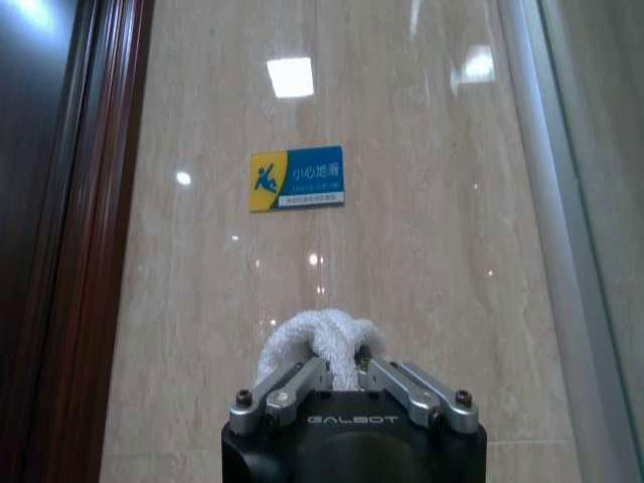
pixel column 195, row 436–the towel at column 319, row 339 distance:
24.5 centimetres.
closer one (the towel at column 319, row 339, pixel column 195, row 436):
The towel at column 319, row 339.
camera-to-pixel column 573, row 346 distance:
32.3 centimetres.
